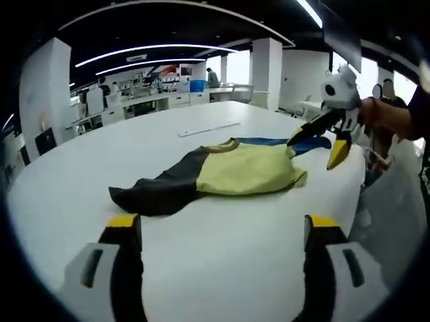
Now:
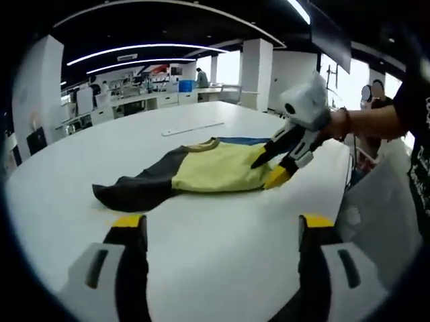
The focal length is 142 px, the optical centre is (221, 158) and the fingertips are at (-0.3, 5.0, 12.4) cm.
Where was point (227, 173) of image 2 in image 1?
[251, 174]
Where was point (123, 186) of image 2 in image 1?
[144, 189]
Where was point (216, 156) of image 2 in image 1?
[238, 157]
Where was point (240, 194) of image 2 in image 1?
[266, 196]
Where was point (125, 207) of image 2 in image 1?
[145, 211]
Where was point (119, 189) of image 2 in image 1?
[139, 192]
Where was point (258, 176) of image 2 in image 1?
[283, 177]
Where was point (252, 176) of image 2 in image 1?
[277, 177]
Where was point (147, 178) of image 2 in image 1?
[167, 179]
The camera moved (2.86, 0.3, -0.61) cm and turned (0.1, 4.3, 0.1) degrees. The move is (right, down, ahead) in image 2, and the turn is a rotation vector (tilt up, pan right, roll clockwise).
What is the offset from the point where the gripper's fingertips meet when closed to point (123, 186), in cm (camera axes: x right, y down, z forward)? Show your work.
Match in image 1: (144, 189)
Lens distortion: too large to triangulate
Depth by eye ≈ 21.2 cm
Right of the camera ≈ -17.8 cm
Down from the camera ≈ 5.3 cm
Offset = (right, down, depth) − fingertips = (-17.8, 5.3, 21.2) − (-0.3, 5.0, 12.4) = (-17.5, 0.3, 8.8) cm
Would the fingertips close on that exact spot? no
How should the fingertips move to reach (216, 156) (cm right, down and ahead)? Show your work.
Match in image 1: (238, 157)
Lens distortion: too large to triangulate
Depth by eye ≈ 37.2 cm
Right of the camera = (x − centre x) × depth ÷ focal length = (216 − 221) × 37.2 ÷ 142 = -1.3 cm
Down from the camera = (y − centre y) × depth ÷ focal length = (156 − 158) × 37.2 ÷ 142 = -0.5 cm
Offset = (right, down, depth) − fingertips = (-1.3, -0.5, 37.2) − (-0.3, 5.0, 12.4) = (-1.0, -5.5, 24.8) cm
Would the fingertips close on that exact spot? no
